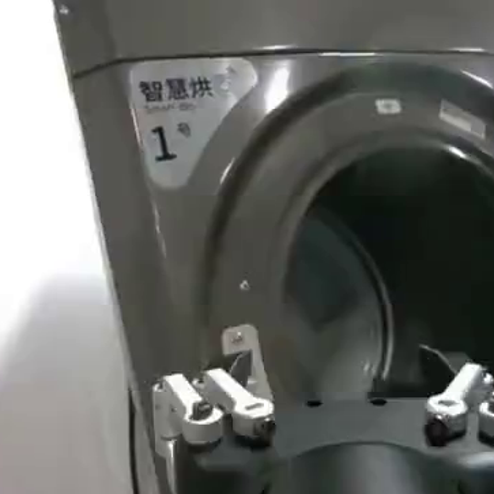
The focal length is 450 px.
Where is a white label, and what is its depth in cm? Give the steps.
Position in the image: (187, 91)
Edges: (192, 61), (196, 163)
Size in the image = sqrt((196 - 192)**2 + (163 - 61)**2) = 102 px
Actual size ~ 9.8 cm
Distance = focal length * actual size / size in the image = 450 * 9.8 / 102 = 43.2 cm
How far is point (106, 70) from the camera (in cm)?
39.8
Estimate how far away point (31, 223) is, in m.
1.05
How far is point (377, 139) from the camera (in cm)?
52.0
